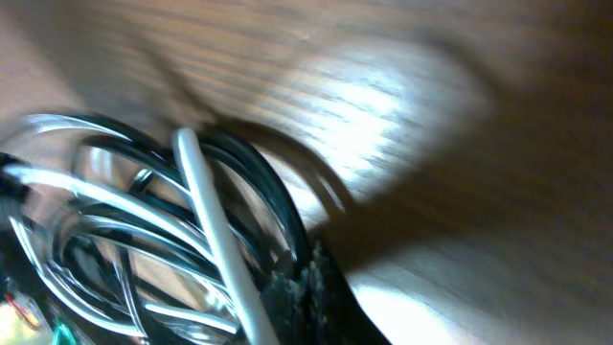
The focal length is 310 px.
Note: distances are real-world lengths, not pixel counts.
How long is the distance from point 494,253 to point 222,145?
0.07 meters

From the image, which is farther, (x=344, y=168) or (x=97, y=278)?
(x=97, y=278)

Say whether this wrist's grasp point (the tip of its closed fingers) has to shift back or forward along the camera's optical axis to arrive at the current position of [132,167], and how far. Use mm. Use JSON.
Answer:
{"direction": "forward", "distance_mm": 32}

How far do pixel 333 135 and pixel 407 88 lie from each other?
0.02 m

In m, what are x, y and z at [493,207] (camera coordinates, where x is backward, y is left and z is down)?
(-0.061, -0.037, 0.007)

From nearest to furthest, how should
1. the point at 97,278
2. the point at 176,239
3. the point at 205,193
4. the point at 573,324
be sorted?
the point at 573,324 → the point at 205,193 → the point at 176,239 → the point at 97,278

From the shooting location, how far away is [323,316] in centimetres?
6.1

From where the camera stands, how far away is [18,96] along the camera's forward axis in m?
0.17

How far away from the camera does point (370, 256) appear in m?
0.08

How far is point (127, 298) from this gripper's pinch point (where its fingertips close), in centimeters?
10.1

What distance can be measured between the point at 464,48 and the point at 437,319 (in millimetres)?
66

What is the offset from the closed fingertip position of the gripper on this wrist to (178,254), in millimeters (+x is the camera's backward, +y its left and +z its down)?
(-23, 48, -3)

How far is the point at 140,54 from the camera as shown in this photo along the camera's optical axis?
0.320 feet

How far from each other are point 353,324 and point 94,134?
0.428ft

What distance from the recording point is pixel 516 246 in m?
0.06

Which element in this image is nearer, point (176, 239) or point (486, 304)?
point (486, 304)

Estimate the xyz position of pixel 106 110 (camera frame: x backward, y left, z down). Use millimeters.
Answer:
(-123, 79, -24)

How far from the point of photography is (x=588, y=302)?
0.193 feet

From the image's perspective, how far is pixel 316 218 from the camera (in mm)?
87

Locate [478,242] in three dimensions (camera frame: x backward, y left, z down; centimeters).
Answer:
(-6.6, -3.7, 1.5)

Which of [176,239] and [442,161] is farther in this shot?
[176,239]

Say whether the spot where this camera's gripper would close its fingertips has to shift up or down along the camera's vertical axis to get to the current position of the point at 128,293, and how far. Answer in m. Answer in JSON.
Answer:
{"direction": "down", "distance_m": 0.023}

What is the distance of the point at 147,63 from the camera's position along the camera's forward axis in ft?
0.32

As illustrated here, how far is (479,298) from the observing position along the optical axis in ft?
0.23

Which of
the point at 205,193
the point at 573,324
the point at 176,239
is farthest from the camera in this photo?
the point at 176,239

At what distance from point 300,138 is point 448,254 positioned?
4.4 centimetres
